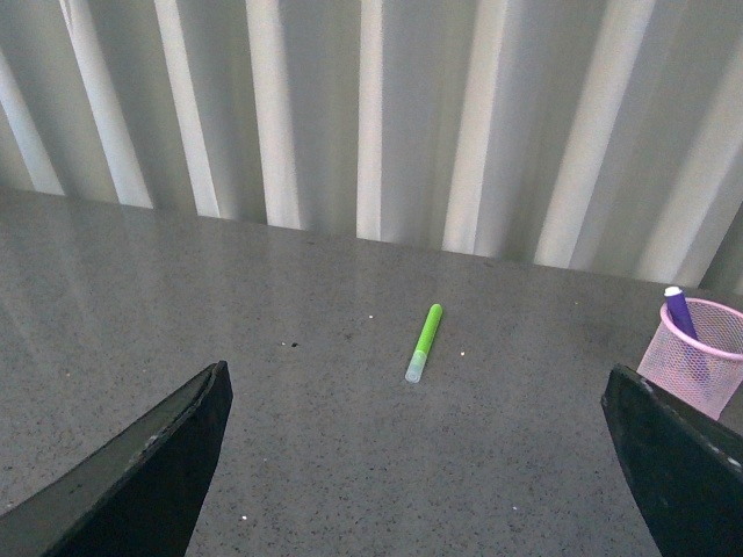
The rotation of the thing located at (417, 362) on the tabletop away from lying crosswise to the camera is 72 deg.
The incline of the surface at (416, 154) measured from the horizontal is 88 deg.
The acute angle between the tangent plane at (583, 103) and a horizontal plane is 87 deg.
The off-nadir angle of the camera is 59 deg.
